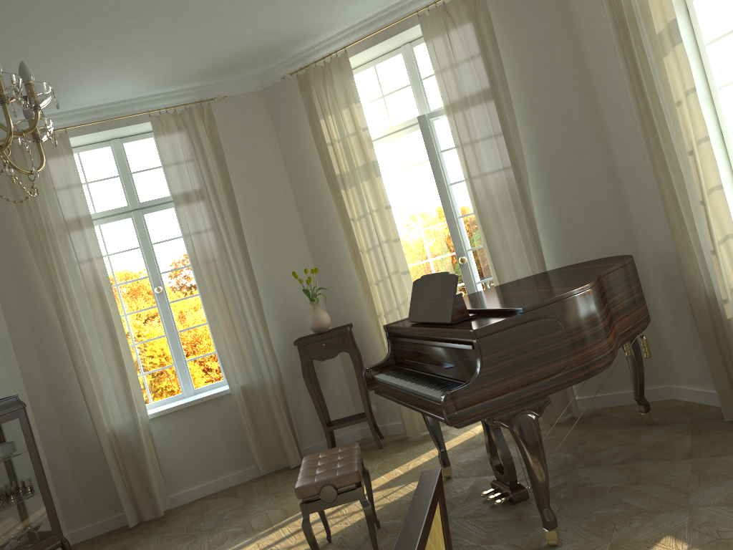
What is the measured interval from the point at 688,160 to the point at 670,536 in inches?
83.8

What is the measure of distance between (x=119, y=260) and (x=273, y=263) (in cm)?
144

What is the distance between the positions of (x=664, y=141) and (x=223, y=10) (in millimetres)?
3090

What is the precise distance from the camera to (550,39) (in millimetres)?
4810

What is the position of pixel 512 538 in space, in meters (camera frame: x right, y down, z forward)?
(0.77, 1.39, 3.35)

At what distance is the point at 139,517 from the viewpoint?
215 inches

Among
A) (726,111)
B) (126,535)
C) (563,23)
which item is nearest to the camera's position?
(726,111)

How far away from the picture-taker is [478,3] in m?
4.83

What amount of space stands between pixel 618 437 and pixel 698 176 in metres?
1.80

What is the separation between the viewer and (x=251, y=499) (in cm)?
524

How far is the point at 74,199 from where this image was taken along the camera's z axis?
17.6 feet

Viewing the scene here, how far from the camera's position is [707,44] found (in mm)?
4043

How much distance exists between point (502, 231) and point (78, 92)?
362 centimetres

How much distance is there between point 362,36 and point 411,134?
3.10ft

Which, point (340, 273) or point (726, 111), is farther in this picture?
point (340, 273)

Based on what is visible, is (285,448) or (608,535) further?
(285,448)

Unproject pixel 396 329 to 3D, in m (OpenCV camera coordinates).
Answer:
(0.20, 0.36, 4.23)

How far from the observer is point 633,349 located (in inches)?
171

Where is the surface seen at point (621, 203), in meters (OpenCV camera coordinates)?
(1.90, -0.53, 4.74)

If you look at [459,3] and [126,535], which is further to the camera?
[126,535]

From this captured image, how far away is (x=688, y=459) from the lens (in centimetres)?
368

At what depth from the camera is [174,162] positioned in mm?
5699

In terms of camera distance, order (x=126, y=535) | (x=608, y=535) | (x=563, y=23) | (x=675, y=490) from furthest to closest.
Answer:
(x=126, y=535), (x=563, y=23), (x=675, y=490), (x=608, y=535)
